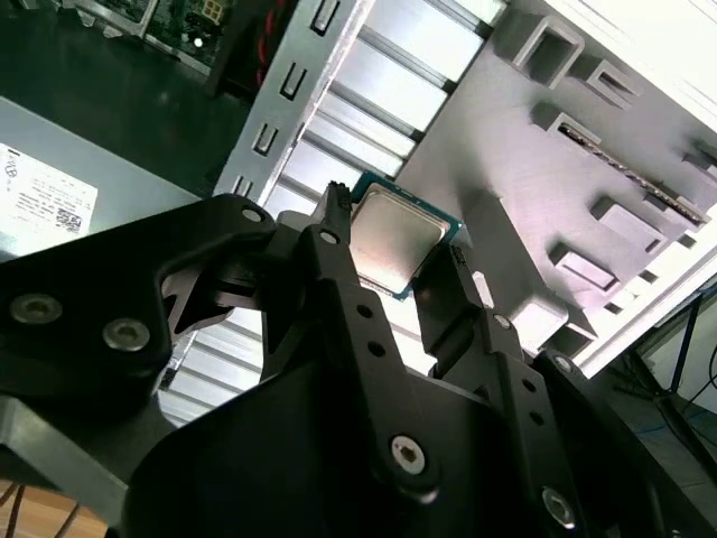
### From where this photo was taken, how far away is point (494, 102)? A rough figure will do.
30 cm from the camera.

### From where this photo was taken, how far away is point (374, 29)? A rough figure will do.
29 cm from the camera.

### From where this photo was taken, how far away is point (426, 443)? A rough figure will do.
7 cm from the camera.

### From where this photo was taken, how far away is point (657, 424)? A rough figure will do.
168 cm from the camera.

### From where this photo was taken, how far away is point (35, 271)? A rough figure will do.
7 cm from the camera.

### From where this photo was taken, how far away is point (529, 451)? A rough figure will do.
8 cm from the camera.

